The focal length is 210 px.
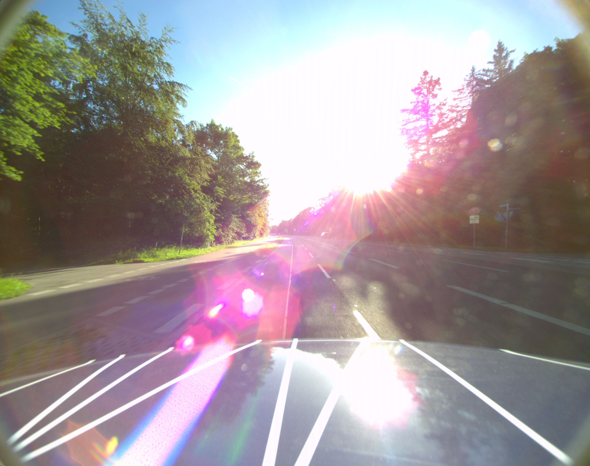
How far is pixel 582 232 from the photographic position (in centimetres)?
1893

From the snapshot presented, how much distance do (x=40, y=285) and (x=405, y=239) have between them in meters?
33.1

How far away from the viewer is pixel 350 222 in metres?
53.0

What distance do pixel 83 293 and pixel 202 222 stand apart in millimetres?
12923

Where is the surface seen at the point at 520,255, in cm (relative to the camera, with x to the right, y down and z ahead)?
(1459, 130, 1348)

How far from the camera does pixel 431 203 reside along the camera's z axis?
23389 millimetres

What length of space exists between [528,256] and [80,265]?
2627cm

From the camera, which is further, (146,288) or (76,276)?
(76,276)

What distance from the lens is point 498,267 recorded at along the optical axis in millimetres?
8615

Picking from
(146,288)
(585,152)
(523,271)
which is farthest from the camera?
(585,152)

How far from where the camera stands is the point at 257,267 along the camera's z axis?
409 inches

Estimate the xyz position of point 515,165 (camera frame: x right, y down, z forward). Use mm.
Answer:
(16037, -5106, 15156)

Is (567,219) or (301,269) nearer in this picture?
(301,269)

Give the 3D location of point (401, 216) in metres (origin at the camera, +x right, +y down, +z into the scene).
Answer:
(14.36, -2.57, 28.15)

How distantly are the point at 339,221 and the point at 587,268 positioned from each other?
179 feet

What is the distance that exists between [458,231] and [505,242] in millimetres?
3459

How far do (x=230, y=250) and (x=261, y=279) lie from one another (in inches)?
528

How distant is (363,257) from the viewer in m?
12.9

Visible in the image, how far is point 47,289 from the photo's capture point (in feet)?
21.7

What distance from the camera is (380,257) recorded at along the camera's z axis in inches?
494

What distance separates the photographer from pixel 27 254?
42.0 ft

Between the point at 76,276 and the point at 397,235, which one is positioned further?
the point at 397,235

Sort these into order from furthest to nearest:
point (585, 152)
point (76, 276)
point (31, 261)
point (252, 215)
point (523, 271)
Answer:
point (252, 215) → point (585, 152) → point (31, 261) → point (76, 276) → point (523, 271)
